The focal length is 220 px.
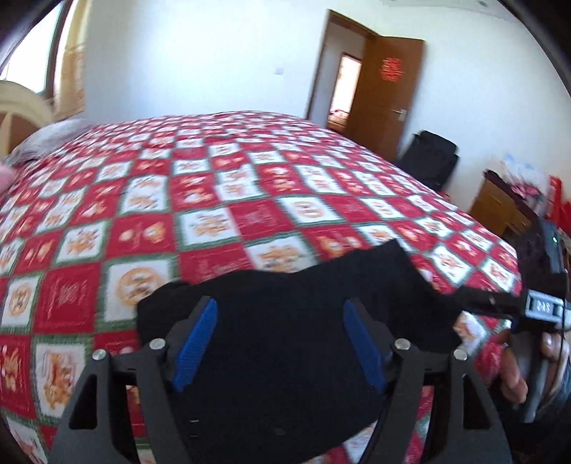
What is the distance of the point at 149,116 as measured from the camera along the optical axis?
1604 mm

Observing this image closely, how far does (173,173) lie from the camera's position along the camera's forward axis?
0.411 metres

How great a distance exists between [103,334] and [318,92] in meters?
4.574

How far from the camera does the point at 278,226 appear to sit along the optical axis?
0.315 m

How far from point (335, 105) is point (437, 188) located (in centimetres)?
327.9

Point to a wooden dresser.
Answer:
(500, 203)

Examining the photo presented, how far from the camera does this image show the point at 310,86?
2029mm

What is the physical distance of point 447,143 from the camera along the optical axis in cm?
154.0

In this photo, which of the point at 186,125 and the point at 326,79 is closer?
the point at 186,125

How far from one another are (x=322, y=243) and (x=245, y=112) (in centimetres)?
134.2

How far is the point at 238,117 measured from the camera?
1087 mm

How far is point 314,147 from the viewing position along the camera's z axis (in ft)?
2.303

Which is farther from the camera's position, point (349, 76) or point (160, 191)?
point (349, 76)

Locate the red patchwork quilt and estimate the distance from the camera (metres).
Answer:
(214, 200), 0.350 metres

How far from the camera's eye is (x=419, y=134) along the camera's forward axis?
1818 mm

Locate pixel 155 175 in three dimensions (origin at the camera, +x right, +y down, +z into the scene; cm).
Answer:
(-25.8, -14.1, 38.8)

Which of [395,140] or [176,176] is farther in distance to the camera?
[395,140]

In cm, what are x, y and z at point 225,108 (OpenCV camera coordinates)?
(-55.3, -139.2, 190.2)

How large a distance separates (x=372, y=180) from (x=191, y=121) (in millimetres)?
862

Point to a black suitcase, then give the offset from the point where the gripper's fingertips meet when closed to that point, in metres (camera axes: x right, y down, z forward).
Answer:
(432, 161), offset (1.525, -0.853, 1.536)

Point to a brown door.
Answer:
[385, 89]
